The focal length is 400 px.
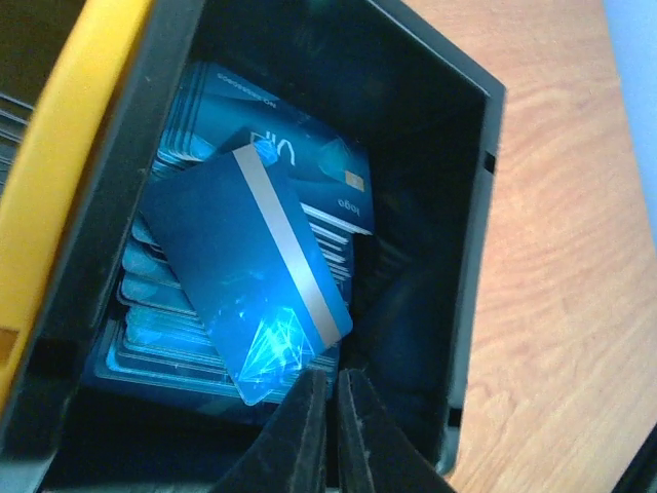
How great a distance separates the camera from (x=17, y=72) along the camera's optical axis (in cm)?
12.3

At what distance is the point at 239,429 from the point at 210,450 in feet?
0.043

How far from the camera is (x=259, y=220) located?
0.148 metres

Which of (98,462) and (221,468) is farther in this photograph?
(221,468)

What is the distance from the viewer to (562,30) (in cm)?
33.8

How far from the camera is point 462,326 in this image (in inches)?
5.16

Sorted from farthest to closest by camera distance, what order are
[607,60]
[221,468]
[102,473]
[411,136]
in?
[607,60] → [411,136] → [221,468] → [102,473]

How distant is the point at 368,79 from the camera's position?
0.513 ft

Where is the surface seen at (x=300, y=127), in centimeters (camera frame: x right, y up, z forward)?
(-1.1, 5.3, 17.9)

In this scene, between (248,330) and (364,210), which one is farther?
(364,210)

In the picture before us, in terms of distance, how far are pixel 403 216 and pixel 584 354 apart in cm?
25.4

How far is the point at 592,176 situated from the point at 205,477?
37.6 centimetres

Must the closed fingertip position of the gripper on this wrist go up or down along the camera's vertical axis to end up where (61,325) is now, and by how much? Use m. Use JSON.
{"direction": "up", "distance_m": 0.021}

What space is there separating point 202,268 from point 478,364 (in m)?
0.192

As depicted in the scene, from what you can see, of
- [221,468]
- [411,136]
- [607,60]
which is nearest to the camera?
[221,468]

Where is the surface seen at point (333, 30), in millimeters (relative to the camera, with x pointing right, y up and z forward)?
(3, 75, 137)

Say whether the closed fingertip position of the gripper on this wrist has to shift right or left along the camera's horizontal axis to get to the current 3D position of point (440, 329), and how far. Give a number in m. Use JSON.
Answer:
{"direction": "right", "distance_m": 0.038}

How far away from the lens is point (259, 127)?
16.2 cm

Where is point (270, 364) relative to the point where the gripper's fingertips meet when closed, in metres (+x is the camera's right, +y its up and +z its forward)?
(-0.022, -0.009, 0.055)

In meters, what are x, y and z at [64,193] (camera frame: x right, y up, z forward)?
(-0.049, 0.010, 0.075)

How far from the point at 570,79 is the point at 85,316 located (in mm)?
398

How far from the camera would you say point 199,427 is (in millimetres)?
149

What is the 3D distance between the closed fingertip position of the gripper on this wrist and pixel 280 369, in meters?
0.061

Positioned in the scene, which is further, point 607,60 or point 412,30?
point 607,60

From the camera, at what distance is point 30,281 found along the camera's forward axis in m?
0.071

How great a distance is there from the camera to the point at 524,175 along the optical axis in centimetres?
29.2

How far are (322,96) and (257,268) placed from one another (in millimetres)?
81
